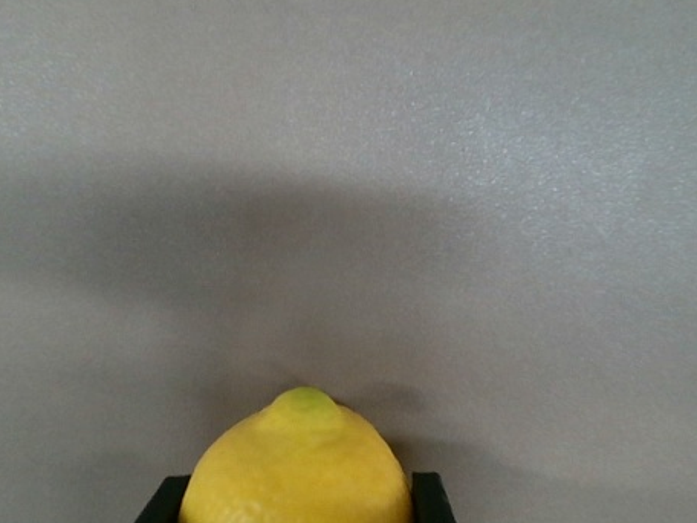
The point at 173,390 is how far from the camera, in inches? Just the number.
6.8
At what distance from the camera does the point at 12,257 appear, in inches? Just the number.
6.7
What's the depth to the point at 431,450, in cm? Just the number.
16.9
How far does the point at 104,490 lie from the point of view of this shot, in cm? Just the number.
17.7
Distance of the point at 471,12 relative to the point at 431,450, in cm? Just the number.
12.0
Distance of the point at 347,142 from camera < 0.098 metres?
No
